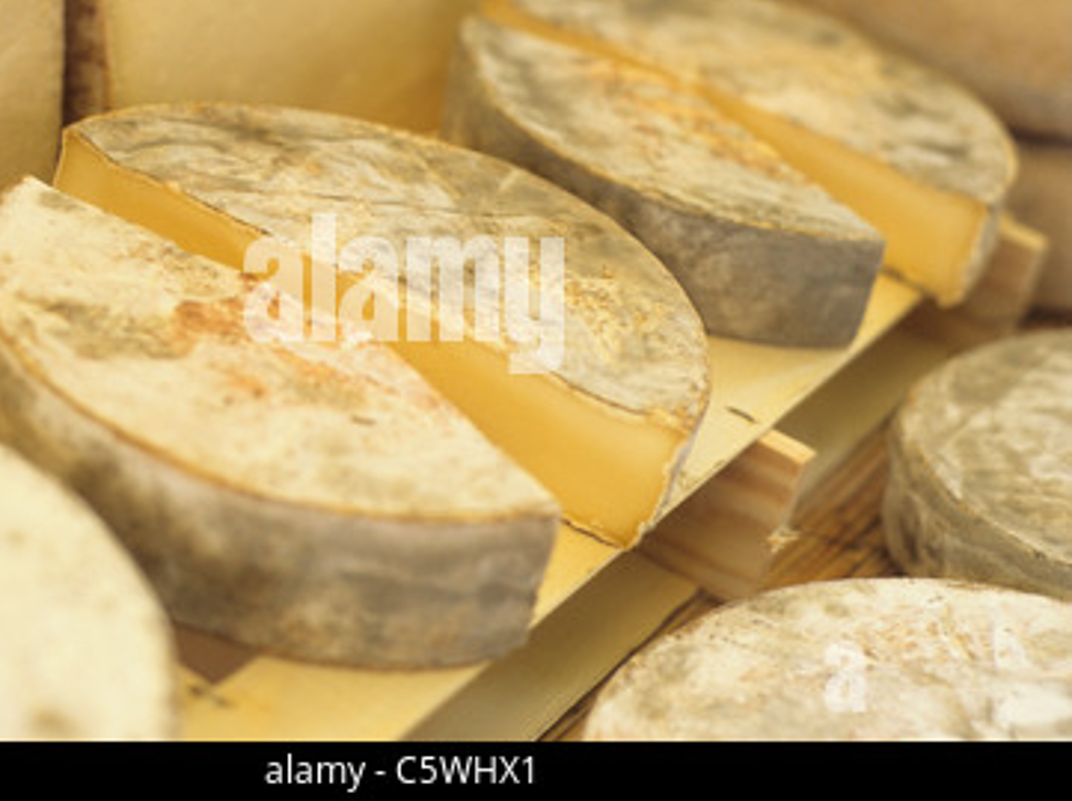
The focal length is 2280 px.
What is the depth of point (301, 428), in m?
0.58
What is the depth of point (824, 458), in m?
0.84
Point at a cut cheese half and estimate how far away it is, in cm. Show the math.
Pixel: (396, 262)
Edges: (87, 120), (699, 422)
Size in pixels = √((699 - 87)² + (422 - 120)²) = 682 px
Actual size ≈ 20.0 cm
Depth = focal length × actual size / size in pixels = 2280 × 20.0 / 682 = 66.9 cm
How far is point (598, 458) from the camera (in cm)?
63.9
